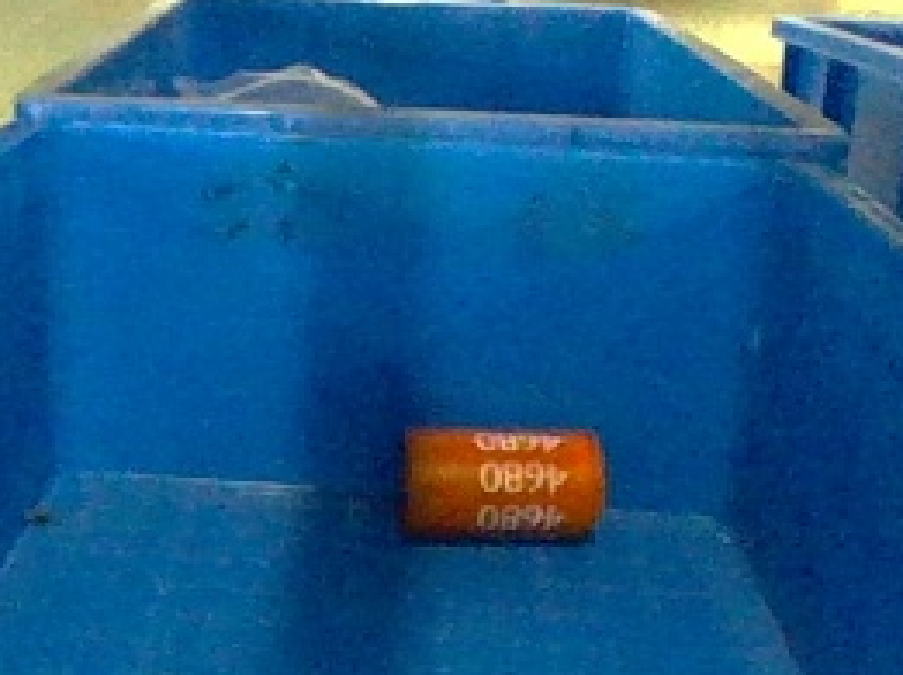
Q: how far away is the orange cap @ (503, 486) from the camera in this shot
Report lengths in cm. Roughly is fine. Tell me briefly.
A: The orange cap @ (503, 486) appears at a camera distance of 54 centimetres.
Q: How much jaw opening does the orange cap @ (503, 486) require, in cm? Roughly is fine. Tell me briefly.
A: A grasp on the orange cap @ (503, 486) requires a jaw opening of about 4 centimetres.
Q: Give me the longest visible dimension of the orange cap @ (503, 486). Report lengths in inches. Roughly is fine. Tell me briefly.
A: Measured end to end, the orange cap @ (503, 486) is approximately 3 inches.
